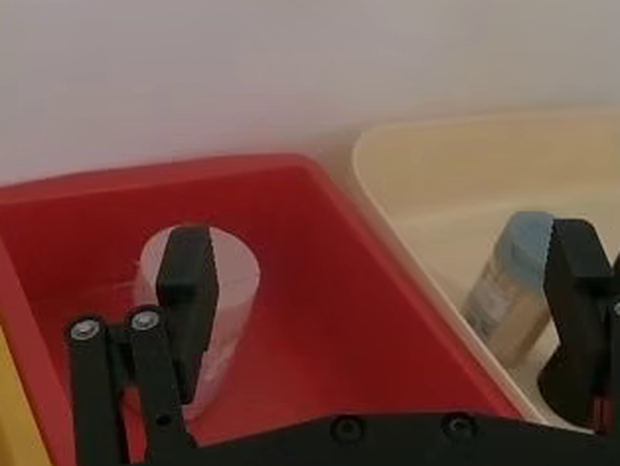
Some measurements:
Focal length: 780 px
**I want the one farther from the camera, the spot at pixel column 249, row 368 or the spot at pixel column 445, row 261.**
spot at pixel column 445, row 261

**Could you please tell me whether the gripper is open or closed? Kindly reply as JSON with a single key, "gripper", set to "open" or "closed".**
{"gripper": "open"}

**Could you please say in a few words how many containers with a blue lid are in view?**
Just one container.

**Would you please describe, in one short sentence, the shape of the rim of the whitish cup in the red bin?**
The rim of the cup is round.

